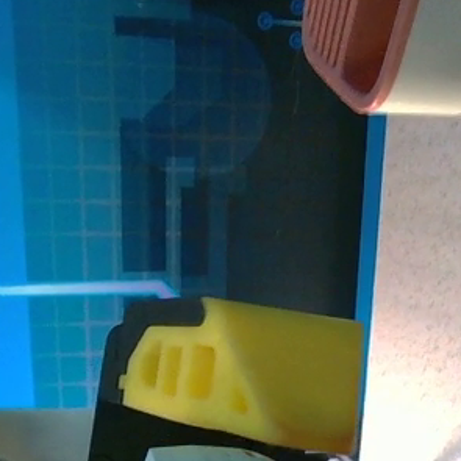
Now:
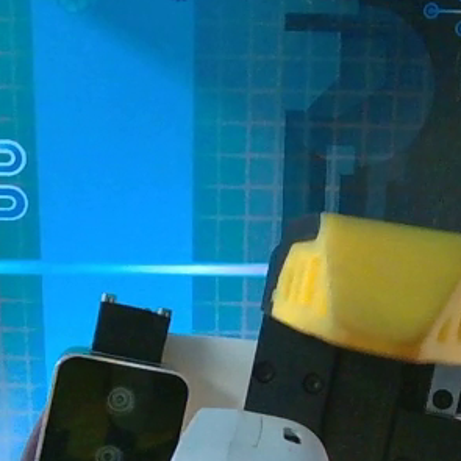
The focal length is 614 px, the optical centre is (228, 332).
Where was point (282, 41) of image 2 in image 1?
[112, 46]
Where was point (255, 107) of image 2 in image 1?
[87, 115]
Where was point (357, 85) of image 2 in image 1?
[193, 95]
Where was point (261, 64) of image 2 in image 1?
[91, 70]
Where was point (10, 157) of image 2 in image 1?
out of view
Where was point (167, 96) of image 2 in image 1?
out of view
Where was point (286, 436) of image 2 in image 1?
on the gripper
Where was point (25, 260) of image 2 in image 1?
out of view
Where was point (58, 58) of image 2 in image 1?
out of view
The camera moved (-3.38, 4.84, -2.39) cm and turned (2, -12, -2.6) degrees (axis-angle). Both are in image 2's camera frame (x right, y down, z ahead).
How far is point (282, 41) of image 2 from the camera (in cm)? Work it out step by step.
Same point in image 1: (112, 46)
Lens distortion: small
Corrected for the turn = (112, 46) rotated by (-2, 12, 2.6) degrees = (255, 74)
Disparity in y = 74 - 41 = 33 px
Pixels from centre = 74 - 332 = -258 px
Depth = (focal length * move down - pixels from centre * move ahead) / disparity = (614 * 4.84 - (-258) * (-2.39)) / 33 = (2971.76 - 616.62) / 33 = 2355.14 / 33 = 71.4 cm
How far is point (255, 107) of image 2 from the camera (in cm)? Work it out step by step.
Same point in image 1: (87, 115)
Lens distortion: small
Corrected for the turn = (87, 115) rotated by (-2, 12, 2.6) degrees = (228, 141)
Disparity in y = 141 - 107 = 34 px
Pixels from centre = 141 - 332 = -191 px
Depth = (focal length * move down - pixels from centre * move ahead) / disparity = (614 * 4.84 - (-191) * (-2.39)) / 34 = (2971.76 - 456.49) / 34 = 2515.27 / 34 = 74.0 cm
